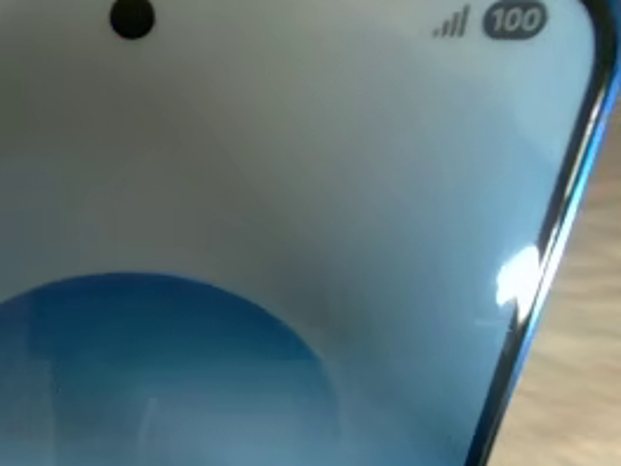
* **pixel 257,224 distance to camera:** 2.8 in.
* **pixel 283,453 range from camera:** 3.3 in.
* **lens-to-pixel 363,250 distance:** 2.9 in.
